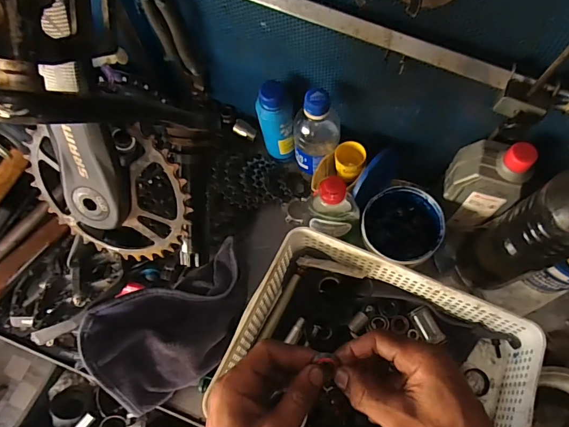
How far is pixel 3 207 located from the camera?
1.922 ft

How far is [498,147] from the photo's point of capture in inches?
17.61

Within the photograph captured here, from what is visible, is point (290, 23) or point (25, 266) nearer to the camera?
point (290, 23)

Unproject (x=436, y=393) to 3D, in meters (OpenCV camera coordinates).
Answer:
(0.108, 0.127, 0.269)

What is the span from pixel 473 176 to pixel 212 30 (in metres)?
0.363

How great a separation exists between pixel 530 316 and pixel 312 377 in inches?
14.76

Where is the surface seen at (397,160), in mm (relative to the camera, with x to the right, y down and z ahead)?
(167, -76, 582)

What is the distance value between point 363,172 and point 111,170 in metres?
0.315

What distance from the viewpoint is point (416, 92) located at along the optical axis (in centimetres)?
46.8

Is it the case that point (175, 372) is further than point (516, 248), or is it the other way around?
point (175, 372)

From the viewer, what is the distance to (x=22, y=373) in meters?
1.355

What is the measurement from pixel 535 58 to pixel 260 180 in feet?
1.209

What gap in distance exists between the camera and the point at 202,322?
49.8 centimetres

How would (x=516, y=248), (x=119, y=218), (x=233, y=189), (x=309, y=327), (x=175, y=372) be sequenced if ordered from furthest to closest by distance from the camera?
(x=233, y=189)
(x=309, y=327)
(x=175, y=372)
(x=516, y=248)
(x=119, y=218)

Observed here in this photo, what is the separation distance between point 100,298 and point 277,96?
12.15 inches

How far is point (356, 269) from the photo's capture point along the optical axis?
0.520 m

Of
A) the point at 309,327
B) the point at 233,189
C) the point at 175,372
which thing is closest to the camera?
the point at 175,372

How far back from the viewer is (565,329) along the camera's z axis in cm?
52.0

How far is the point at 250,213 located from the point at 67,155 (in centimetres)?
32.7

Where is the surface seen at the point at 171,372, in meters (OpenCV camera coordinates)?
(-0.132, 0.188, 0.474)

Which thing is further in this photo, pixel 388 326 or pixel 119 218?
pixel 388 326

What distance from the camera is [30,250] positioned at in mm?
571

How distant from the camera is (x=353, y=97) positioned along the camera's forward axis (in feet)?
1.682
